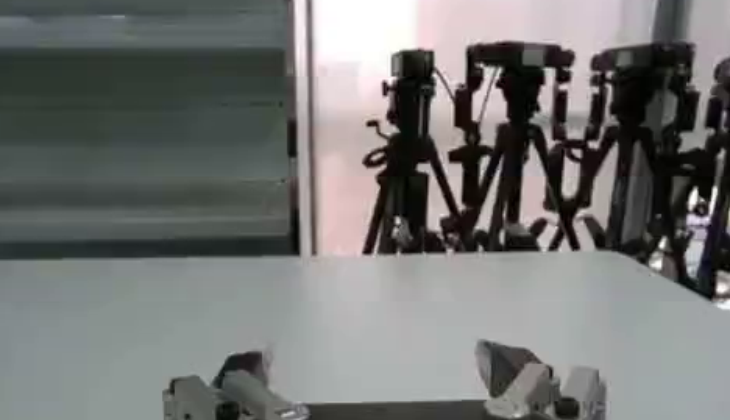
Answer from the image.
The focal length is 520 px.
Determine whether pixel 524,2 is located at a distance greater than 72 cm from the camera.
Yes

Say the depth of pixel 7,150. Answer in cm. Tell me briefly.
The camera sees pixel 7,150 at a depth of 135 cm.

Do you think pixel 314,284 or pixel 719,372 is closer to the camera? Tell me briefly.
Between pixel 719,372 and pixel 314,284, the nearer to the camera turns out to be pixel 719,372.

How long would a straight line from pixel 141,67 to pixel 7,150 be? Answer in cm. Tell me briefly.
Between pixel 141,67 and pixel 7,150, the distance is 42 cm.

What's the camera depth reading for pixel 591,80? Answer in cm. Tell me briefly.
Pixel 591,80 sits 136 cm from the camera.

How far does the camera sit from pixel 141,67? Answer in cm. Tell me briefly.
From the lens, pixel 141,67 is about 133 cm away.

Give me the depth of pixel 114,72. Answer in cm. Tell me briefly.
In this image, the depth of pixel 114,72 is roughly 133 cm.

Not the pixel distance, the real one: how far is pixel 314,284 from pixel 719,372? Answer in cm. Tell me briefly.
The Euclidean distance from pixel 314,284 to pixel 719,372 measures 34 cm.

